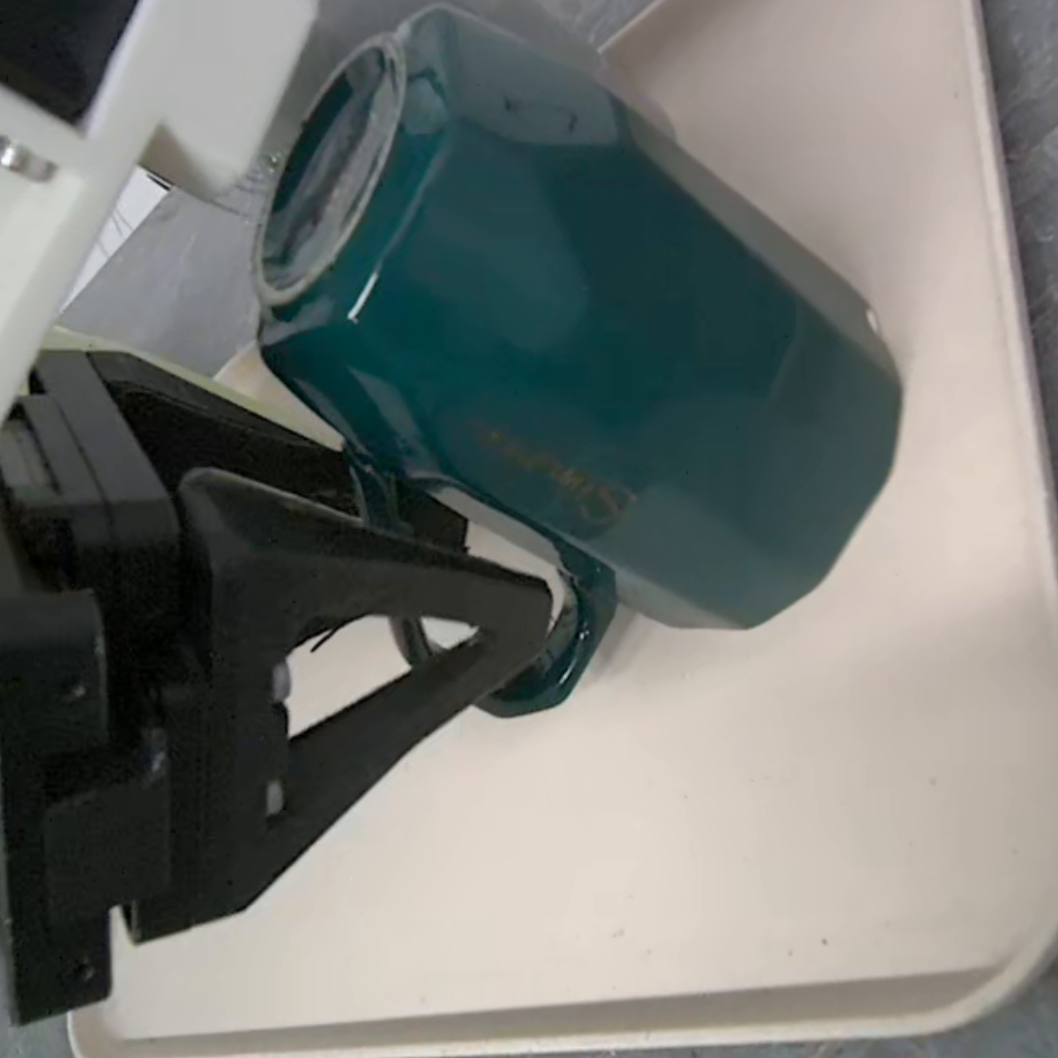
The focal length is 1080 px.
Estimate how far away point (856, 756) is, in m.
0.210
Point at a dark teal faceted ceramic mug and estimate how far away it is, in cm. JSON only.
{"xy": [590, 365], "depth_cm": 18.6}
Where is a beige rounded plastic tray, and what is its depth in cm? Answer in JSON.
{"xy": [822, 835], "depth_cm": 21.0}
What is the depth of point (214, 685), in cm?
15.7
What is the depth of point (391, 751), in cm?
19.6
